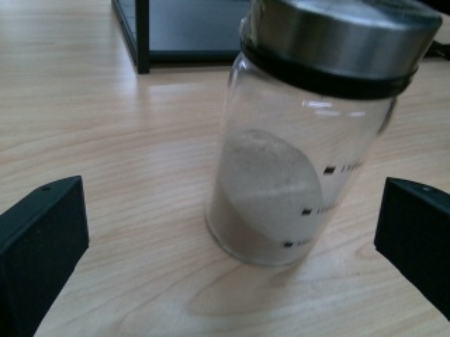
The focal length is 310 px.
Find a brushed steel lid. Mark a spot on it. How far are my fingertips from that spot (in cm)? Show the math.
Where the fingertips would meet: at (228, 188), depth ≈ 11.4 cm
Brushed steel lid: at (350, 40), depth ≈ 7.7 cm
Ahead = object depth - fingertip depth = 7.7 - 11.4 = -3.7 cm
Right of the fingertips ≈ 2.8 cm
Down from the fingertips ≈ -4.0 cm
Distance = √(ahead² + right² + down²) = √((-3.7)² + 2.8² + (-4.0)²) = 6.1 cm
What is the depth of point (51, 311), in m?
0.12
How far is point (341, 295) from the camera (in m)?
0.14
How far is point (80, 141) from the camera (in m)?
0.19
